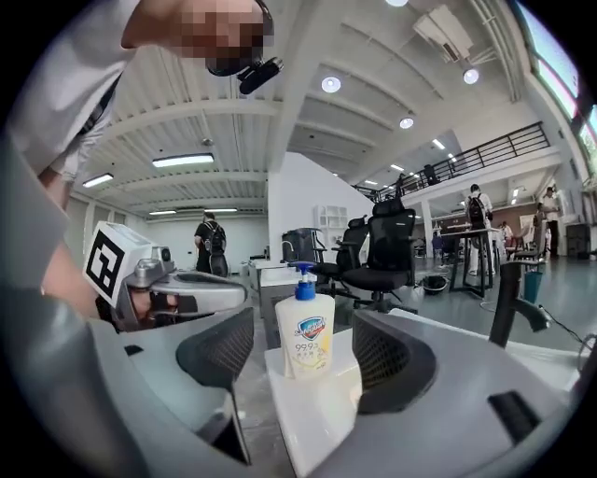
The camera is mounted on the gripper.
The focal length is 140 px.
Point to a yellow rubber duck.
This photo doesn't show any yellow rubber duck.

